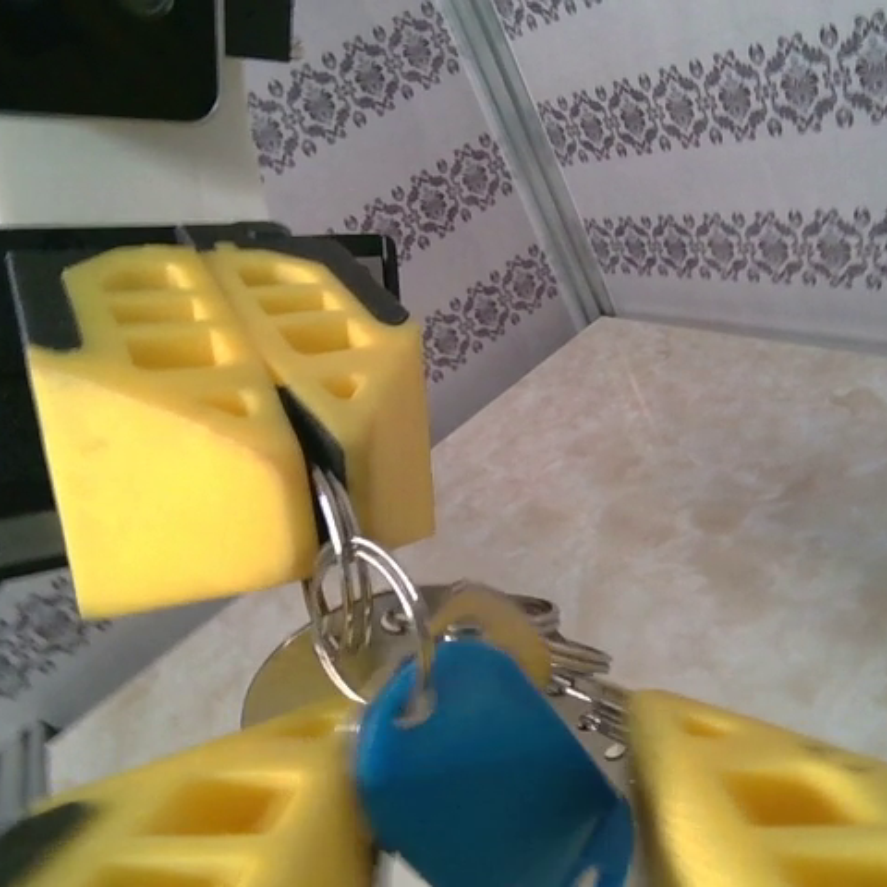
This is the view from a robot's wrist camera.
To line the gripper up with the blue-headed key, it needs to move 0.3 centimetres to the left.
